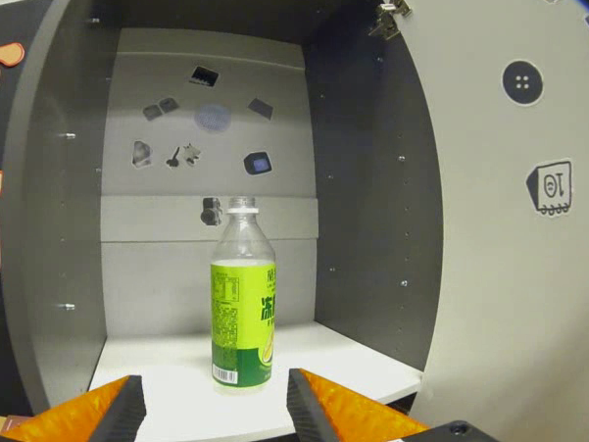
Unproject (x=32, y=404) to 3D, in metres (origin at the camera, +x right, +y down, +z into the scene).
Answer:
(-0.150, 0.131, 0.108)

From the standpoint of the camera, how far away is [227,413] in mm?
214

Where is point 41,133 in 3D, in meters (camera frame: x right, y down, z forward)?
(-0.159, -0.069, 0.147)

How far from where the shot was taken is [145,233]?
0.411 metres

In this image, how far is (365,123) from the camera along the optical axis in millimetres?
418

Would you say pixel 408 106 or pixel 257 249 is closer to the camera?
pixel 257 249

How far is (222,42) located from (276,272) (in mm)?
483

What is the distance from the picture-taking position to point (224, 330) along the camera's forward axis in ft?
0.853

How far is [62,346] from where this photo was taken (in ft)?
0.554

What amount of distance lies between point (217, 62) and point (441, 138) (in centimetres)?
41.3

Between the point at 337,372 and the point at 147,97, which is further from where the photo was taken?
the point at 147,97

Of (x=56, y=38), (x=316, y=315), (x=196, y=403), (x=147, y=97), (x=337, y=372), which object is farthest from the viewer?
(x=316, y=315)

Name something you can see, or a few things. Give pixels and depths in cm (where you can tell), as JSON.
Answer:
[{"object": "clear bottle", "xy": [243, 301]}, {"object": "white shelf", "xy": [175, 410], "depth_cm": 20.8}, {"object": "grey cabinet", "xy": [50, 253], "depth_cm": 17.1}, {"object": "cabinet door", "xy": [530, 253]}]

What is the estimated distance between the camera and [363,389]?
264mm

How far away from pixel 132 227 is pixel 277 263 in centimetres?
23.1

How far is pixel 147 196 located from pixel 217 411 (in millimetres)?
341

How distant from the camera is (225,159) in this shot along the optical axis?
1.571ft

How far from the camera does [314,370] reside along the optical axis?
31.2 cm
